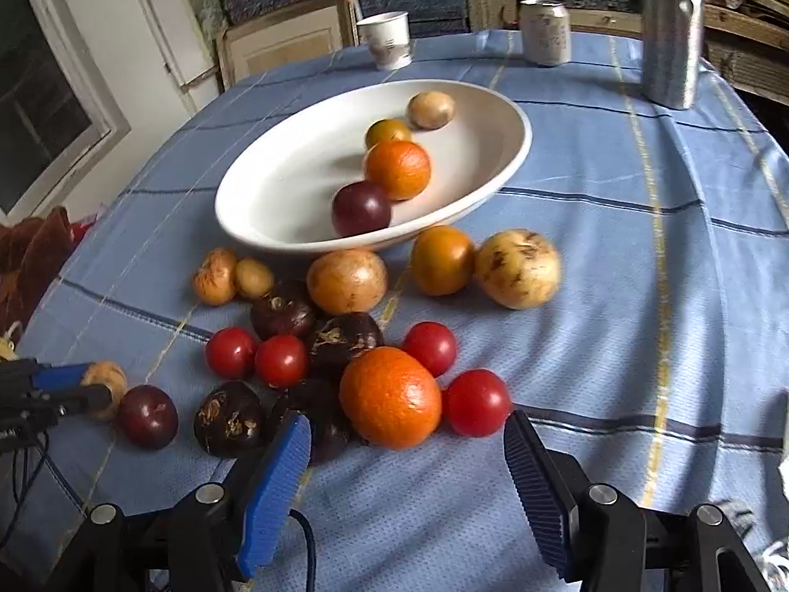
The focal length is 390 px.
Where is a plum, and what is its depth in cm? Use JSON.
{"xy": [361, 207], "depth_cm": 22.1}
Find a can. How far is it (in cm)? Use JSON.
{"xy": [545, 32], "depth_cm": 36.5}
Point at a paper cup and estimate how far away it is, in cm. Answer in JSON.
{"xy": [384, 39], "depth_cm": 44.4}
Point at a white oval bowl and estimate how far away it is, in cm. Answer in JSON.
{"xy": [305, 172], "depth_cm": 32.3}
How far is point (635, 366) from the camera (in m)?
0.17
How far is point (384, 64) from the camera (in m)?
0.48
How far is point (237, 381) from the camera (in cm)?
19.9
